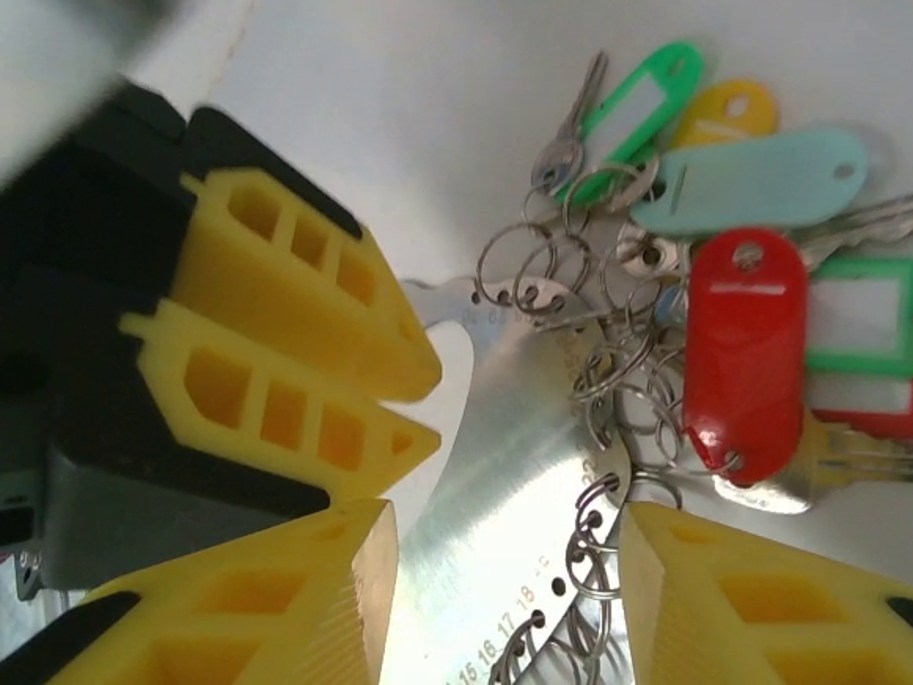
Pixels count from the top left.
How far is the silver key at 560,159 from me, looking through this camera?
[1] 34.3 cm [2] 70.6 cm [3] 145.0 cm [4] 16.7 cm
4
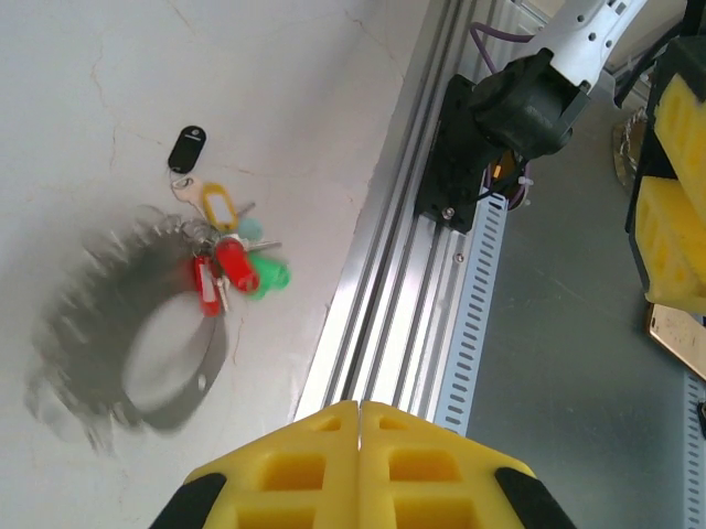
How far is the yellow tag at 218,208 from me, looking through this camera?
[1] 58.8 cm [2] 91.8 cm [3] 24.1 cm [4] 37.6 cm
4
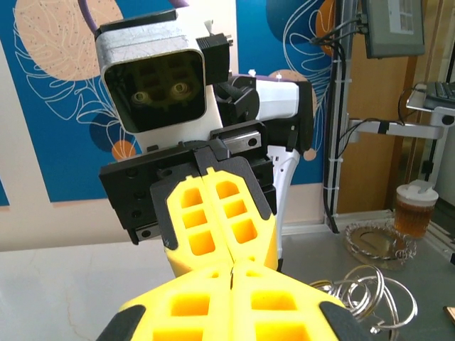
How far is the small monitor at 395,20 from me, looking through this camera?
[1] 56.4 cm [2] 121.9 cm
1
